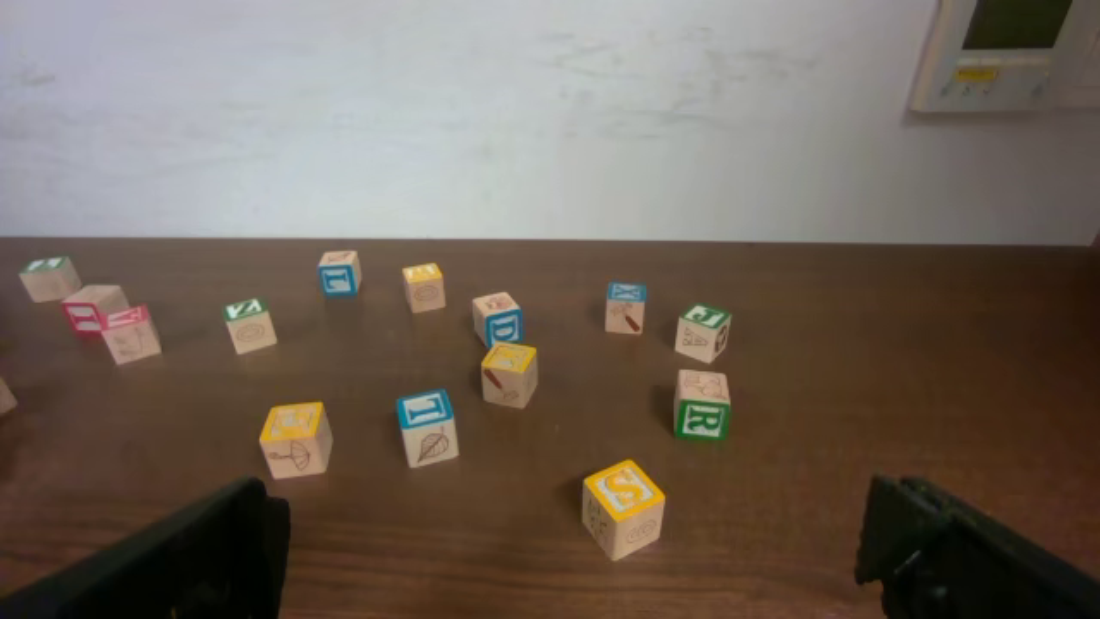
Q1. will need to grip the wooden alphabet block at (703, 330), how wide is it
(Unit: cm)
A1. 3.6

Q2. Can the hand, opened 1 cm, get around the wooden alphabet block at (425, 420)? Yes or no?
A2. no

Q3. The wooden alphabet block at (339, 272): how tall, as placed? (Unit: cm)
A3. 3.2

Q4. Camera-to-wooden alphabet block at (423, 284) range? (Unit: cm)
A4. 47.7

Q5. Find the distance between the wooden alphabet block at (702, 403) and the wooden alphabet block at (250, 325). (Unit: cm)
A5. 34.0

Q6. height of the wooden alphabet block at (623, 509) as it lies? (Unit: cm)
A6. 3.2

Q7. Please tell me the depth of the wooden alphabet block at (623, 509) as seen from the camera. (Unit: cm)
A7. 26.2

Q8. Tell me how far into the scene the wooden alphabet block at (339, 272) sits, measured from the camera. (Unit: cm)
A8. 50.2

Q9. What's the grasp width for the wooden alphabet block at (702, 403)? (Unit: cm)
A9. 3.2

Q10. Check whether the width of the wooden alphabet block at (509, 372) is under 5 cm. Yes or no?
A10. yes

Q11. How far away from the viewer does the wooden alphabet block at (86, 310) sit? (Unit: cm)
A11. 45.0

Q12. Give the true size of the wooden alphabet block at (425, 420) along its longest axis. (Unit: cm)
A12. 4.1

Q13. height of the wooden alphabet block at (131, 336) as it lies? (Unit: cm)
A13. 3.2

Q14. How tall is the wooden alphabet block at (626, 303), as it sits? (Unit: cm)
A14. 3.4

